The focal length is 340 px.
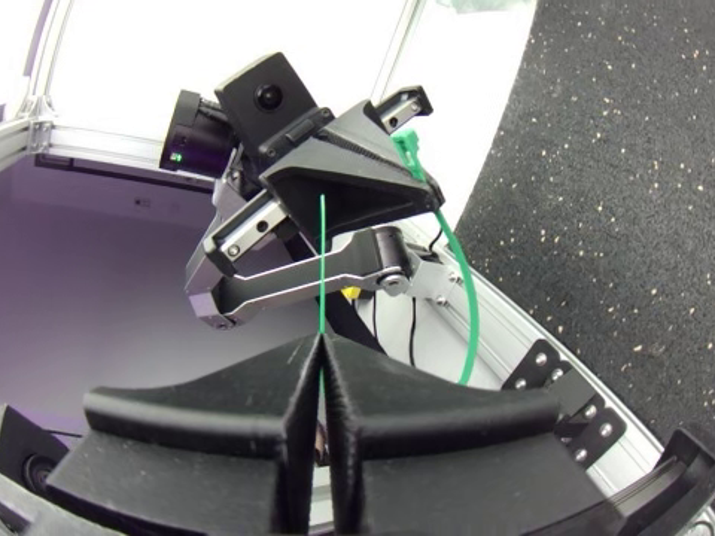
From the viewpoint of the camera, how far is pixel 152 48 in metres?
0.473

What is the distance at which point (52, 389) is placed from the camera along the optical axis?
0.970 m

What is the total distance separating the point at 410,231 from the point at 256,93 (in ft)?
1.436

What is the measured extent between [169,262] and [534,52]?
239.8 cm

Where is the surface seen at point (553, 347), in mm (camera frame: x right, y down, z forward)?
(222, 91, 330)

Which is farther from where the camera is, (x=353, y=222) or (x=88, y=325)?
(x=88, y=325)

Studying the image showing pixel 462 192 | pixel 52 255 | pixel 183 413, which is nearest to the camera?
pixel 183 413

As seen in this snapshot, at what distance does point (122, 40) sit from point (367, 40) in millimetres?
540

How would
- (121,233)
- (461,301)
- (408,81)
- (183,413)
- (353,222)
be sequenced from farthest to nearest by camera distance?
(121,233)
(408,81)
(461,301)
(353,222)
(183,413)

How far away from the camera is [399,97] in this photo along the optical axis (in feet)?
0.649

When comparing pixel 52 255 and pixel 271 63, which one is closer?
pixel 271 63

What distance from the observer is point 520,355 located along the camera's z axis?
1.208 ft

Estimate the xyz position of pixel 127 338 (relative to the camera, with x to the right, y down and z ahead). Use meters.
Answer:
(-1.185, 0.389, 1.444)

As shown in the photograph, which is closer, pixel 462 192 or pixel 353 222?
pixel 353 222

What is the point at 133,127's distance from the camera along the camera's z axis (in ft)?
1.703

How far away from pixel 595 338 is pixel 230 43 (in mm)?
784

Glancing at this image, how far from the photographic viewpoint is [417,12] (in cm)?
62.5

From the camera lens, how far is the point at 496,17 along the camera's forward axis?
0.447 metres

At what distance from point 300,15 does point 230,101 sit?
60.0 cm

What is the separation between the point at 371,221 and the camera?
15.0 cm

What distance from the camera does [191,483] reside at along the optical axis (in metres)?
0.034

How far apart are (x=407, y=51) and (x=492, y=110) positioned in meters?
0.334

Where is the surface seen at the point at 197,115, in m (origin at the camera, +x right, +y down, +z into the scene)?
(-0.108, -0.105, 0.196)
